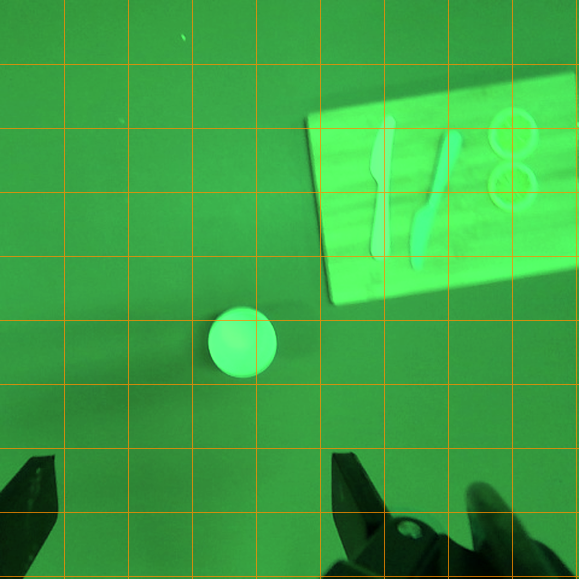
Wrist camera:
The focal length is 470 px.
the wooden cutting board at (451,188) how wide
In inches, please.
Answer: 13.0 inches.
